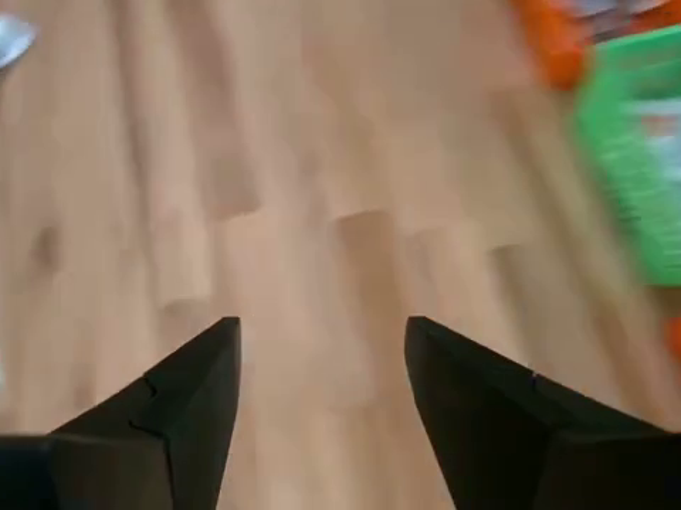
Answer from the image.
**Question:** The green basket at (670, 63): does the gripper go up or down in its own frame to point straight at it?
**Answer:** up

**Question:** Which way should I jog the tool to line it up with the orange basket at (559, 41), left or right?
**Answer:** right

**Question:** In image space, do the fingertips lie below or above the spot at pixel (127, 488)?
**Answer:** above

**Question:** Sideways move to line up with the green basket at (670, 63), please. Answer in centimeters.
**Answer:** right: 23.0 centimeters

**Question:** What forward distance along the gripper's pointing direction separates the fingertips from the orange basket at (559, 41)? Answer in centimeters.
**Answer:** 22.7 centimeters

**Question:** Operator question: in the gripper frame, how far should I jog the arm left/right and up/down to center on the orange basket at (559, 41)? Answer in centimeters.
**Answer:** right: 16.5 centimeters, up: 8.1 centimeters

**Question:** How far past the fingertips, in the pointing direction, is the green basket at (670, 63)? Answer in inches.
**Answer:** 8.5 inches

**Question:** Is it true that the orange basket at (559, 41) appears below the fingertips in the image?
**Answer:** no

